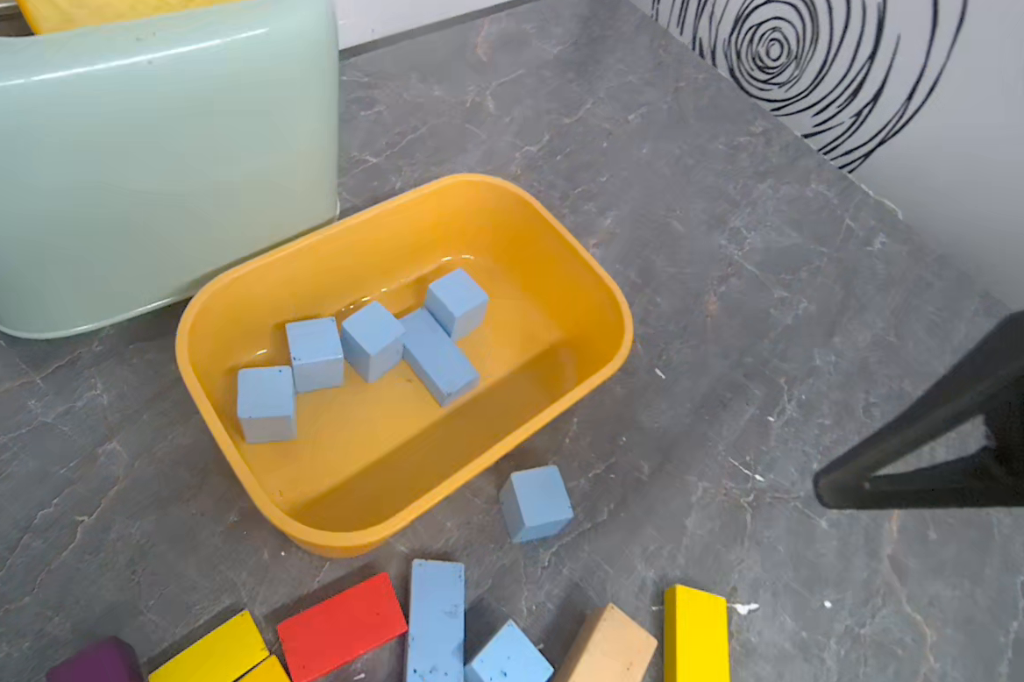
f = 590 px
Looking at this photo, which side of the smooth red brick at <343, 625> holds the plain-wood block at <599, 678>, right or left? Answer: right
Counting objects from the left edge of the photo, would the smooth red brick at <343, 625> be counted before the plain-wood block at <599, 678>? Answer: yes
